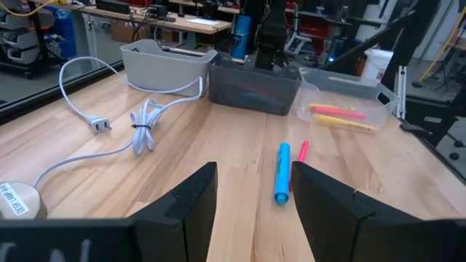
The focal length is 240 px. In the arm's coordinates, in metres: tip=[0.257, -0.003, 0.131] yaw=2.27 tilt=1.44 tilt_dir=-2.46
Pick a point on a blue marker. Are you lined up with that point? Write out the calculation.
Blue marker: pixel (284, 159)
Spot straight below the gripper: below the image
Offset right in the image: about 0.082 m
Offset up in the image: about 0.202 m
Image right, in the arm's axes = (cos(yaw), sin(yaw)) = (cos(2.27), sin(2.27)) = (-0.644, 0.765)
Image up, in the arm's axes = (-sin(yaw), cos(yaw)) = (-0.765, -0.644)
Move = offset right * image right + offset up * image up = 0.082 * (-0.644, 0.765) + 0.202 * (-0.765, -0.644) = (-0.207, -0.067) m
Goal = tip + move = (0.257, -0.003) + (-0.207, -0.067) = (0.050, -0.070) m
Length of the move = sqrt((-0.207)^2 + (-0.067)^2) = 0.218 m
Lined up (within 0.02 m)? 0.218 >= 0.02, so no
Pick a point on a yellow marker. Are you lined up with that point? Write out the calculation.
Yellow marker: pixel (328, 119)
Spot straight below the gripper: below the image
Offset right in the image: about 0.208 m
Offset up in the image: about 0.373 m
Image right, in the arm's axes = (cos(yaw), sin(yaw)) = (cos(2.27), sin(2.27)) = (-0.644, 0.765)
Image up, in the arm's axes = (-sin(yaw), cos(yaw)) = (-0.765, -0.644)
Move = offset right * image right + offset up * image up = 0.208 * (-0.644, 0.765) + 0.373 * (-0.765, -0.644) = (-0.419, -0.081) m
Goal = tip + move = (0.257, -0.003) + (-0.419, -0.081) = (-0.162, -0.084) m
Length of the move = sqrt((-0.419)^2 + (-0.081)^2) = 0.427 m
Lined up (within 0.02 m)? 0.427 >= 0.02, so no
